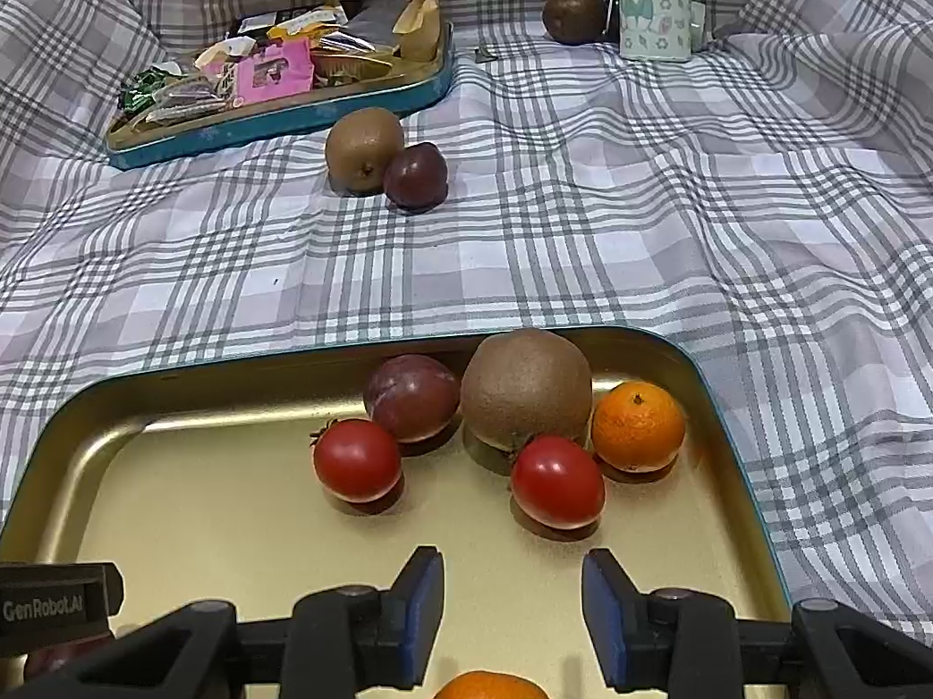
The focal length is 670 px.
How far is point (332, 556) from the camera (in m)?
0.26
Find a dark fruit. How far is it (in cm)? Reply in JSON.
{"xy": [573, 16], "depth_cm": 54.7}
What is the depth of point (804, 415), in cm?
28.7
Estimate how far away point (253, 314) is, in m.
0.33
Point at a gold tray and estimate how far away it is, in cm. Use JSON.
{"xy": [210, 519], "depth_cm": 27.3}
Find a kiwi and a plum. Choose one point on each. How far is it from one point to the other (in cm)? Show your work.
Kiwi: at (364, 148), depth ~ 37.7 cm
Plum: at (417, 175), depth ~ 36.9 cm
Offset across the image ~ 4.1 cm
Depth offset = 37.7 - 36.9 = 0.8 cm
Straight-line distance = sqrt(offset across the image**2 + depth offset**2) = sqrt(4.1**2 + 0.8**2) = 4.2 cm
